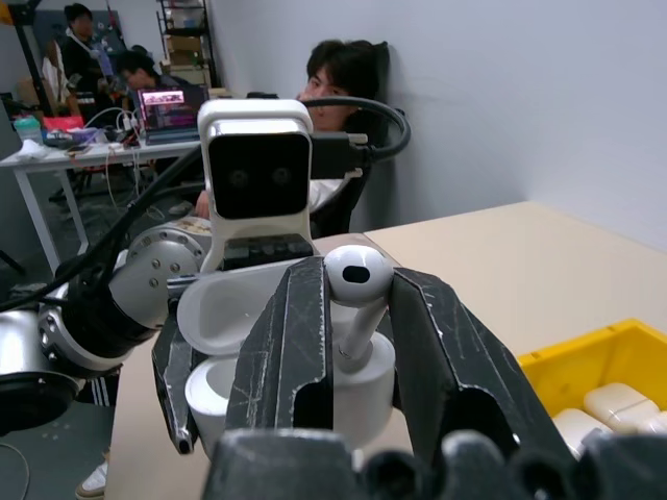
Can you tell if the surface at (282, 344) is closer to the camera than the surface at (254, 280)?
Yes
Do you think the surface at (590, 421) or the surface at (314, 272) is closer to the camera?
The surface at (314, 272)
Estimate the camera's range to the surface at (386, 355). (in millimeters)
115 mm
